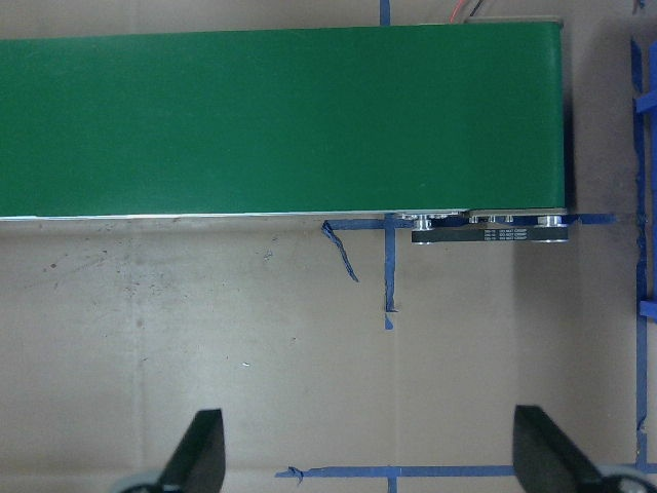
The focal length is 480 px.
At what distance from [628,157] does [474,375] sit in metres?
0.255

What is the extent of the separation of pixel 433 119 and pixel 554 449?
31.4 centimetres

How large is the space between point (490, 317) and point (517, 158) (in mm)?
158

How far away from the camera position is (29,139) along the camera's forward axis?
39.9 centimetres

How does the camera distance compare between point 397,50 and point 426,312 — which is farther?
point 426,312

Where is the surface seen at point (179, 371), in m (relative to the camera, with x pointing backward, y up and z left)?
(-0.470, -0.123, 0.149)

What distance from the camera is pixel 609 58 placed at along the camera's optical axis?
0.453m

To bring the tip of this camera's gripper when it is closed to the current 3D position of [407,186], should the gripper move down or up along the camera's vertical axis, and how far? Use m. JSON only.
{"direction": "up", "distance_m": 0.107}

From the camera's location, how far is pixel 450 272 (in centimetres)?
46.1

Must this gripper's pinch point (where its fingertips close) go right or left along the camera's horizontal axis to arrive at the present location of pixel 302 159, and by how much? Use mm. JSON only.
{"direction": "left", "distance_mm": 35}

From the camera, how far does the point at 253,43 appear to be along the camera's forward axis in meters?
0.393

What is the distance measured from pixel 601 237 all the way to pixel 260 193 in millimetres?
325

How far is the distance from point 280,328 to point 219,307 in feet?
0.209

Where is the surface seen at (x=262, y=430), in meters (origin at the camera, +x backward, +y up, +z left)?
(-0.468, -0.181, 0.067)

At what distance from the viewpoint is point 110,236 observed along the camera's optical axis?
18.49 inches

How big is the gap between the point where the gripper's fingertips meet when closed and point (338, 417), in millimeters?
325

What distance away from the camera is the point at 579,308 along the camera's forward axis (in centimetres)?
45.8

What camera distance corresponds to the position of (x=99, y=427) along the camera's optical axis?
1.551ft

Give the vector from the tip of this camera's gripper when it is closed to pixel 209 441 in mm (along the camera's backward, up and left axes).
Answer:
(30, 5, 45)

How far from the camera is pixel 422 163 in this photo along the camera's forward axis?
391 mm

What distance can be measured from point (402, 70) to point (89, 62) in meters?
0.260

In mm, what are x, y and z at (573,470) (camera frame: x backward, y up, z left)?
(-110, -52, -56)

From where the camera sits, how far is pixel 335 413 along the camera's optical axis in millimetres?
466

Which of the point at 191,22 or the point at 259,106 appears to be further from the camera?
the point at 191,22
